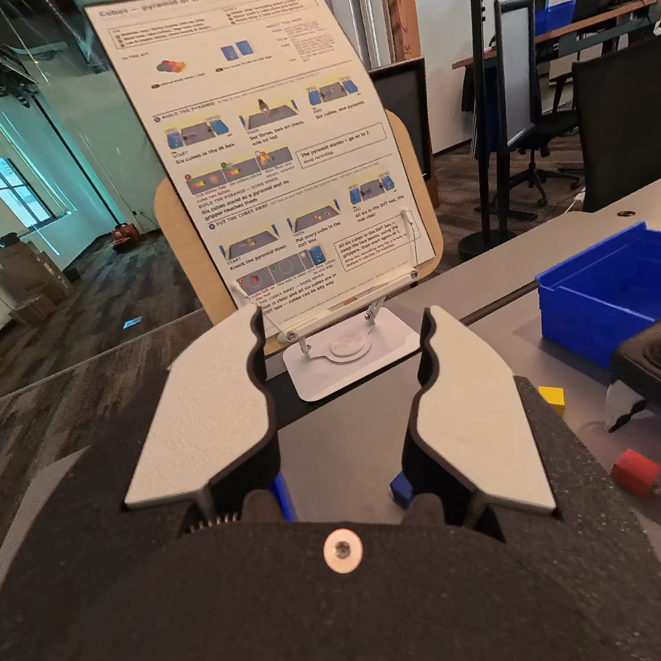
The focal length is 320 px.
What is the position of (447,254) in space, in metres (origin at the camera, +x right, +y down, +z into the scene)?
(0.861, -0.557, 2.285)

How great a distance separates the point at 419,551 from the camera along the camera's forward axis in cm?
4.9

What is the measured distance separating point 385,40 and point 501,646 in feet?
17.00

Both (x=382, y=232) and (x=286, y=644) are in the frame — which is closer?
(x=286, y=644)

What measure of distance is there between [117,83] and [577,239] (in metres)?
6.91

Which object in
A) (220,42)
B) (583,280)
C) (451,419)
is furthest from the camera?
(583,280)

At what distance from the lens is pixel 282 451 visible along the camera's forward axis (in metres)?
0.44

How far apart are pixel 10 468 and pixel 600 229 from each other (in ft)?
8.94

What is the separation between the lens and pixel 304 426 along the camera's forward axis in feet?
1.53

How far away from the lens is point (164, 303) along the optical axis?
10.535 feet

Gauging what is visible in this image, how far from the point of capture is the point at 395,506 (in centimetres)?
34.2

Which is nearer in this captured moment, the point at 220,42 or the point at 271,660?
the point at 271,660

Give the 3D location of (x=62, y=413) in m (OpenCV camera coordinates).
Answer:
(-1.661, 0.515, 2.109)

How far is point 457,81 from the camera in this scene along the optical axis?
173.67 inches

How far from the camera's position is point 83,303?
4.04 m

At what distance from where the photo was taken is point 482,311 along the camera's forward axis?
1.815 ft

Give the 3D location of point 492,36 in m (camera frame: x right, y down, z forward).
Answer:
(2.008, -3.619, 3.792)

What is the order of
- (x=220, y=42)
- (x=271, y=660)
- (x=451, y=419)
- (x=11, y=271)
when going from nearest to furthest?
(x=271, y=660)
(x=451, y=419)
(x=220, y=42)
(x=11, y=271)

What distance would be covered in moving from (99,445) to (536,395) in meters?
0.10

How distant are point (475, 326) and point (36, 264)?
545.4cm

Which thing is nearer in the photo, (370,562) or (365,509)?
(370,562)

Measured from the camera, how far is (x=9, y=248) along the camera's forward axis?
4053mm

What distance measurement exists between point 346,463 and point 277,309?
210 millimetres
